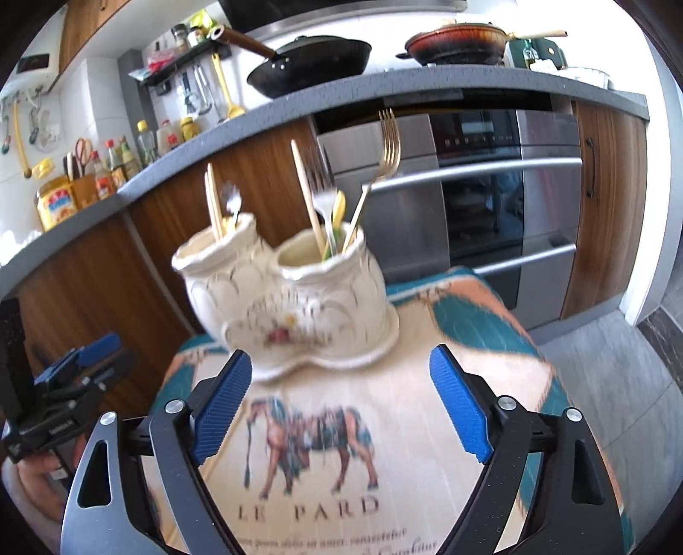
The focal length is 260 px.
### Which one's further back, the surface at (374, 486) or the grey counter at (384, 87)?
the grey counter at (384, 87)

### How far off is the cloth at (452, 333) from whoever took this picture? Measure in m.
around 0.240 meters

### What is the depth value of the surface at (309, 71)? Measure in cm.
around 48.2 centimeters

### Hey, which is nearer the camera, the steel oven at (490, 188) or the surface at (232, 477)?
the surface at (232, 477)

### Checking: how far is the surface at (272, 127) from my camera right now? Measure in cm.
around 38.6 centimeters

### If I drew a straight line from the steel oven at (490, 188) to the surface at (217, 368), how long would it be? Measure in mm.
around 552 millimeters

